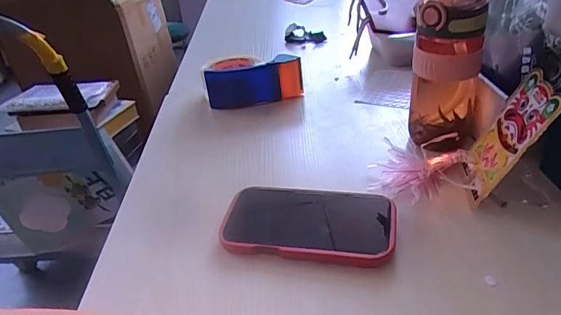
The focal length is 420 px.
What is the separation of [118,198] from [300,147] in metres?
0.791

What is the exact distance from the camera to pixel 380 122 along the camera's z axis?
0.571m

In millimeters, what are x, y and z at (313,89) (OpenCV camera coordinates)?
(53, -108, 668)

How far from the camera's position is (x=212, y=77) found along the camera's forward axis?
2.123 ft

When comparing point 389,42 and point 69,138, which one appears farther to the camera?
point 69,138

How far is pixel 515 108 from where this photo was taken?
40.4 centimetres

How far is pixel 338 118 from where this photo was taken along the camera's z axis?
58.2cm

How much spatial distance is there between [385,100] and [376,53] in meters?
0.141

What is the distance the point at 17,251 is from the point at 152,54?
69.8cm

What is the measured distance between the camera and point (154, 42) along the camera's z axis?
1376 millimetres

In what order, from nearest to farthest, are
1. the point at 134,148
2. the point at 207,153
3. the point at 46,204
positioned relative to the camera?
the point at 207,153 < the point at 46,204 < the point at 134,148

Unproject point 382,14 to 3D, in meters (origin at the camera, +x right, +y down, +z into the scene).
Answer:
(0.171, -0.239, 0.700)

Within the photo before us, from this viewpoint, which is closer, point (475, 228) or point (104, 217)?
point (475, 228)

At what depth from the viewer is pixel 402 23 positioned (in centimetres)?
74.3

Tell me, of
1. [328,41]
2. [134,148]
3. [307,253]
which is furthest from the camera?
[134,148]

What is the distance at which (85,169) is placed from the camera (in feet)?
3.627

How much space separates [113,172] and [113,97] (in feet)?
0.757

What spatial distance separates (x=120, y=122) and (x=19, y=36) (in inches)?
18.31

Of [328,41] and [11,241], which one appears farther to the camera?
[11,241]

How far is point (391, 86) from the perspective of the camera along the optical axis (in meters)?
0.660

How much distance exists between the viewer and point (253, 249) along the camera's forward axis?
39.4cm

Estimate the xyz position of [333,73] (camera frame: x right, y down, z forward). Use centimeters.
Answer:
(8.8, -14.1, 70.1)

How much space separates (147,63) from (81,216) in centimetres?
53.7
